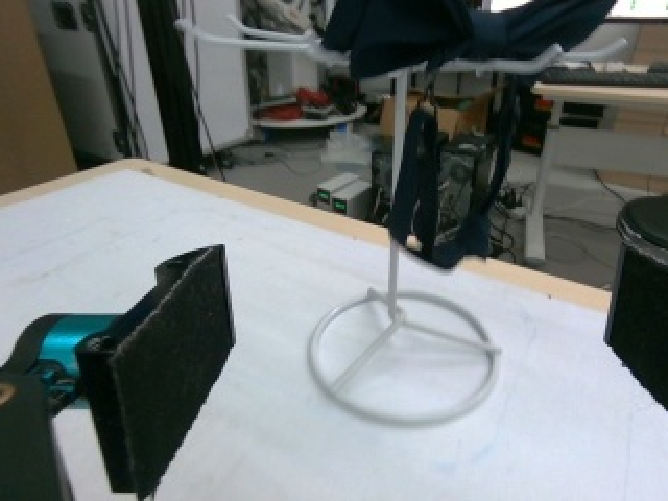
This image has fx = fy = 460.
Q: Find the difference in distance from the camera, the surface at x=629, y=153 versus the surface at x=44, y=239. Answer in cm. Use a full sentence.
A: The front-to-back separation from the surface at x=44, y=239 back to the surface at x=629, y=153 is 108.4 cm.
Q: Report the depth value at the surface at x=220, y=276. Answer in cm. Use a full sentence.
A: The surface at x=220, y=276 sits 9.6 cm from the camera.
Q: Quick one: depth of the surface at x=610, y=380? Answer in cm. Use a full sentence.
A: Seen from the camera, the surface at x=610, y=380 lies at a depth of 29.6 cm.
